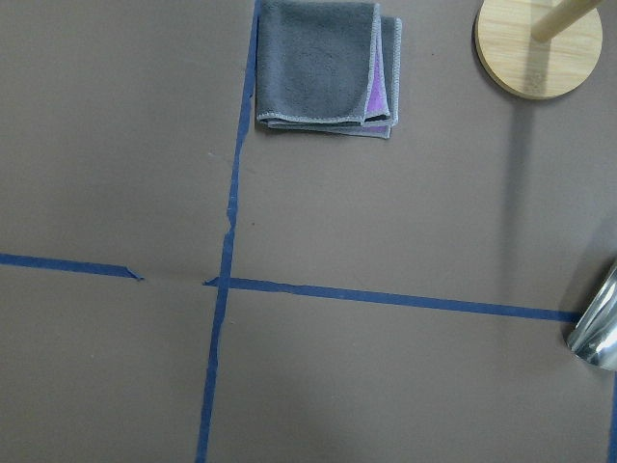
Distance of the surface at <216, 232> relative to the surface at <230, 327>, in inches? It's about 3.5 in.
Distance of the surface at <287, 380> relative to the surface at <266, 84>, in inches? It's about 10.9 in.
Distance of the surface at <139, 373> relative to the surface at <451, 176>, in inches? It's about 13.8 in.
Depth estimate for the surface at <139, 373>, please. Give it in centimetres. Looks like 41.0 cm.
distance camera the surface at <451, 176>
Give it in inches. Depth: 17.2 in.
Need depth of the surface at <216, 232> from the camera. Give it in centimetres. Estimated at 41.9 cm.
